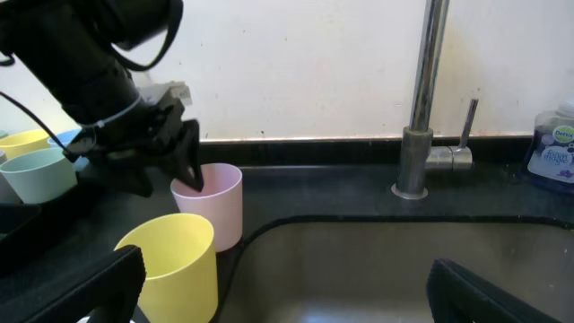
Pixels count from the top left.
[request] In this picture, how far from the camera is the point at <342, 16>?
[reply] Seen from the camera, the point at <342, 16> lies at a depth of 42.1 cm.
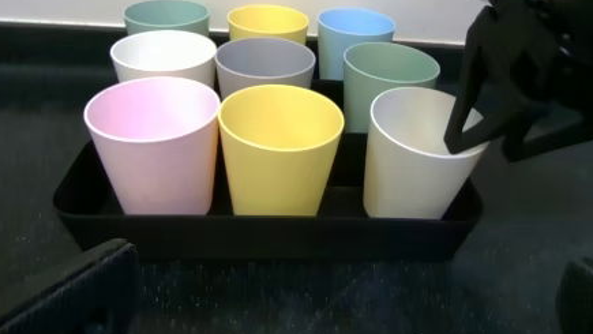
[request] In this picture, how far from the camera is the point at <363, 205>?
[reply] Seen from the camera, the point at <363, 205> lies at a depth of 34.1 cm.
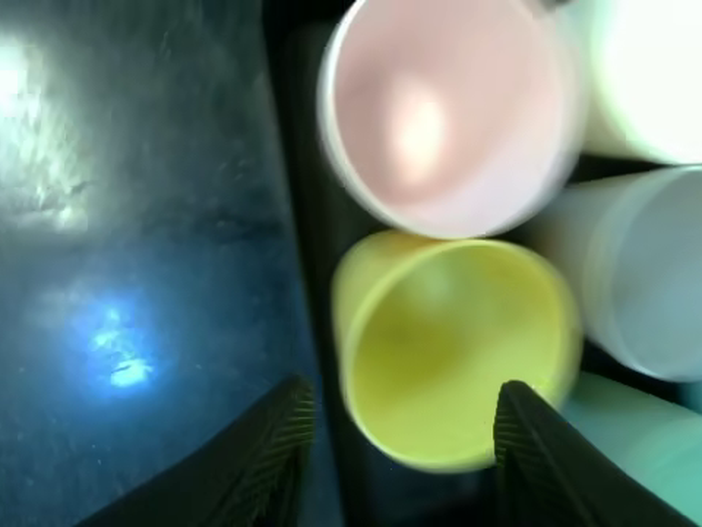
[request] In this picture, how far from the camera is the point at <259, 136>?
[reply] Seen from the camera, the point at <259, 136> lies at a depth of 21.3 cm.
